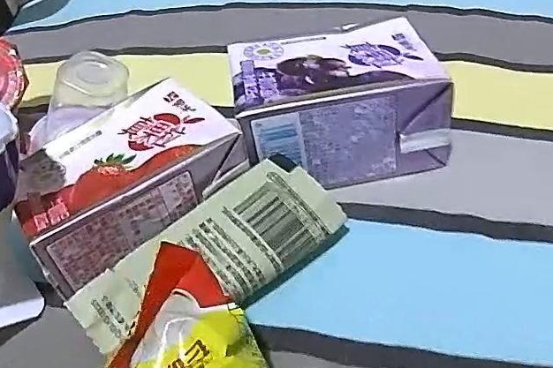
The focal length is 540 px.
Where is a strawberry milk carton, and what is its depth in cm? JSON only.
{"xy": [114, 180], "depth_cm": 15.8}
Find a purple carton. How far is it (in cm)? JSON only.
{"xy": [354, 104], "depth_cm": 15.8}
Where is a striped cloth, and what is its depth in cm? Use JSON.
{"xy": [502, 311], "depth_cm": 13.6}
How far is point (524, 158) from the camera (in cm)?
17.0
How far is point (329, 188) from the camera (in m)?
0.181
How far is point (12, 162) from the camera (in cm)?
14.4
